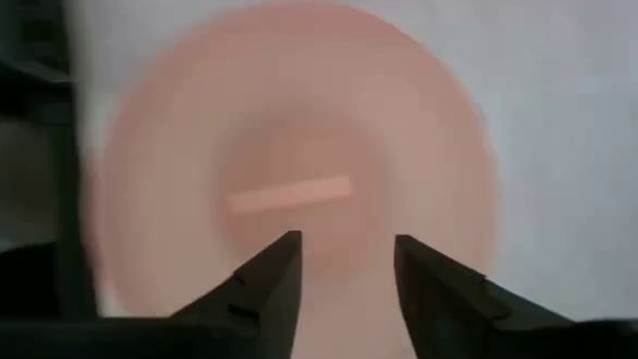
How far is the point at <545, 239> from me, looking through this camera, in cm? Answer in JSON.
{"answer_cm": 22.1}
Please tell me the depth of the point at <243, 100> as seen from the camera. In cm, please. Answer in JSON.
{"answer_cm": 20.1}
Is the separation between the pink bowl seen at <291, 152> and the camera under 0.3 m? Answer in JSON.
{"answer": true}
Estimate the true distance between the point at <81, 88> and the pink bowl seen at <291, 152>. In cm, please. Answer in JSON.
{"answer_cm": 11.9}
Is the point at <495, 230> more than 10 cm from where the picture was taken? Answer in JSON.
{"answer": true}
